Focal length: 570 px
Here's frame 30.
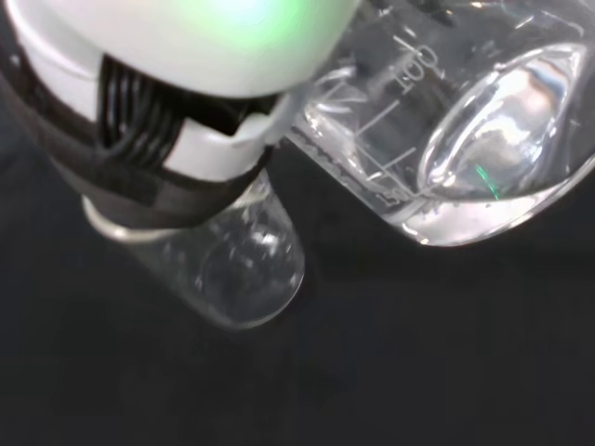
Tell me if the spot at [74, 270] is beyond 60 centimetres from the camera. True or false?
False.

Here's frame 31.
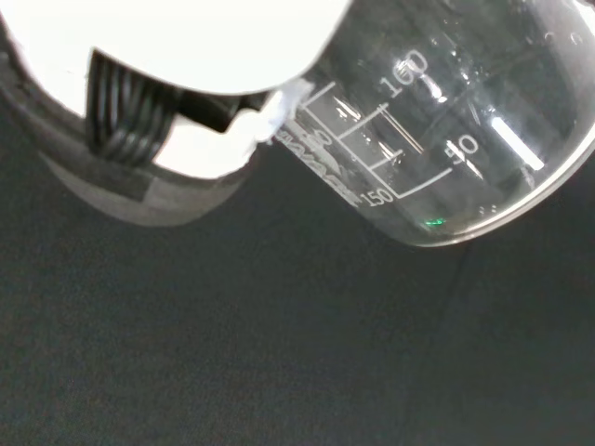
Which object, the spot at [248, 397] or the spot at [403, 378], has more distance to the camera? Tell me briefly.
The spot at [403, 378], I'd say.

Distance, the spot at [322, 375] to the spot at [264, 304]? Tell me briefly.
Around 5.6 centimetres.

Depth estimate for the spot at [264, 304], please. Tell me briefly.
It's 28.7 centimetres away.

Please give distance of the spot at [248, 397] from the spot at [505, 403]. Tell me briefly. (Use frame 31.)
roughly 20.0 centimetres

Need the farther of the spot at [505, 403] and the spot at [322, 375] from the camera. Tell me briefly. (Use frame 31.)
I'd go with the spot at [505, 403].

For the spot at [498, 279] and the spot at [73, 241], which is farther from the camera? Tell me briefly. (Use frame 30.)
The more distant is the spot at [73, 241].

